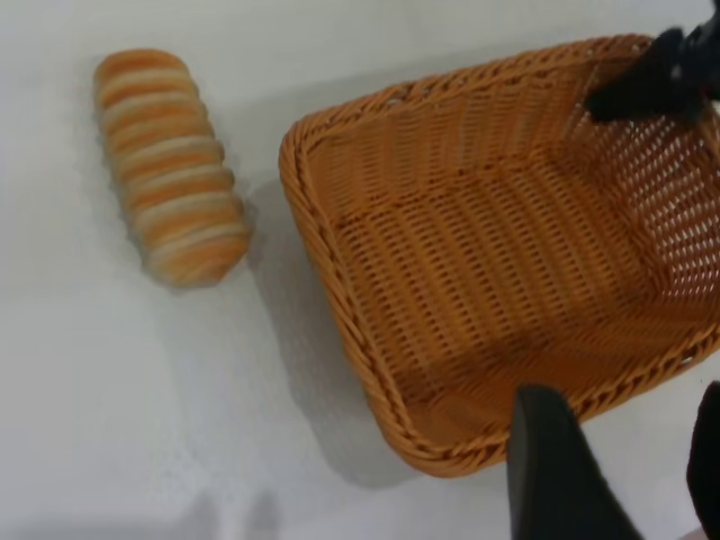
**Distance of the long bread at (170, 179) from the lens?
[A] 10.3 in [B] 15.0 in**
B

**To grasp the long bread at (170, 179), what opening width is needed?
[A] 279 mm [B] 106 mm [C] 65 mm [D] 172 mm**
C

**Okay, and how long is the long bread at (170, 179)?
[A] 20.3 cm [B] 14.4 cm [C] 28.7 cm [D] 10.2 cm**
B

